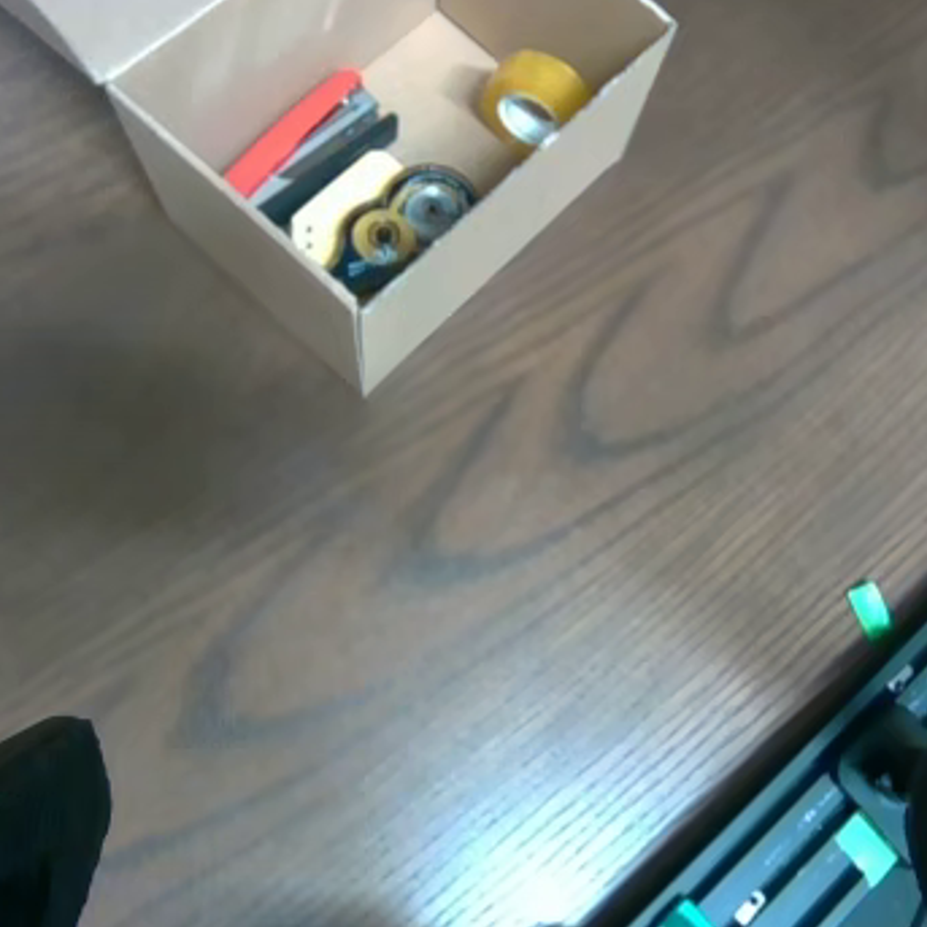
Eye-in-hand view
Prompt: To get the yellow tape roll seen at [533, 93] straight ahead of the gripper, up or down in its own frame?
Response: up

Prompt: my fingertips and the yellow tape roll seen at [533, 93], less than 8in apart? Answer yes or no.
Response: no

